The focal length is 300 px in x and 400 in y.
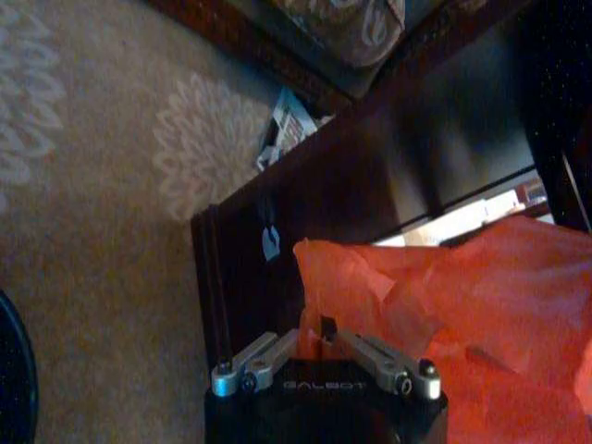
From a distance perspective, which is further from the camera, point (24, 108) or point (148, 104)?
point (148, 104)

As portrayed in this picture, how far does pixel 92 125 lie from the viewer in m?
0.554

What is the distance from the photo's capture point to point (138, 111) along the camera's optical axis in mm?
630

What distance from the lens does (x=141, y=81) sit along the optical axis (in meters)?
0.652

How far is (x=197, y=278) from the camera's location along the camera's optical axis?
0.638 m

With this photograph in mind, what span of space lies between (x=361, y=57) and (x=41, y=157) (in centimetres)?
75.7

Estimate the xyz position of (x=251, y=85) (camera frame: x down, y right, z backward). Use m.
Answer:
(-0.331, -0.155, -0.957)

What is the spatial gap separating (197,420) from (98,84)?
52.3 cm

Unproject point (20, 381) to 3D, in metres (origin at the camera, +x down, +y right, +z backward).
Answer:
(0.089, -0.210, -0.225)

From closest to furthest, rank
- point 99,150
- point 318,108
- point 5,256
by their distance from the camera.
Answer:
point 5,256
point 99,150
point 318,108

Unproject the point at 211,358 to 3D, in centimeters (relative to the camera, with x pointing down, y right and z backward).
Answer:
(20.3, -17.7, -60.0)

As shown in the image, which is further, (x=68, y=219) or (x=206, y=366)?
(x=206, y=366)

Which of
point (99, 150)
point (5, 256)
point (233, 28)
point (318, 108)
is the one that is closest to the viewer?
point (5, 256)

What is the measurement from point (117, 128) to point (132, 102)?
62mm

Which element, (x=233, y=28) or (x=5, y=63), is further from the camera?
(x=233, y=28)

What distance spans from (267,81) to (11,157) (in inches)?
28.76

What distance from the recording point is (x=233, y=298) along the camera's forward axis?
611 mm

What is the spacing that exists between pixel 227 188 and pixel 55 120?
35.4 centimetres

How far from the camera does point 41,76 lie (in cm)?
51.0

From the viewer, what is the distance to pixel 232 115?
2.800 feet

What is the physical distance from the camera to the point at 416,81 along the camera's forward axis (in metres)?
0.392

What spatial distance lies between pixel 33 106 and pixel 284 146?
2.185ft

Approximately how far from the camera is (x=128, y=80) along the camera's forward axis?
2.067 feet
